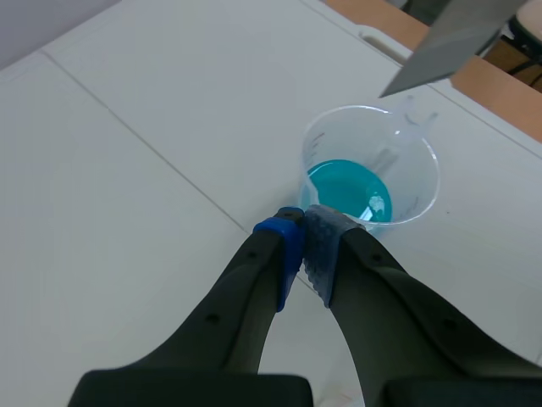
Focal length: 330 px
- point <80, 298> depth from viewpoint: 0.258 metres.
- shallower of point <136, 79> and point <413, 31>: Point <136, 79>.
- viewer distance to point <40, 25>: 0.388 metres.
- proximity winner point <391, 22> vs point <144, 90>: Point <144, 90>.
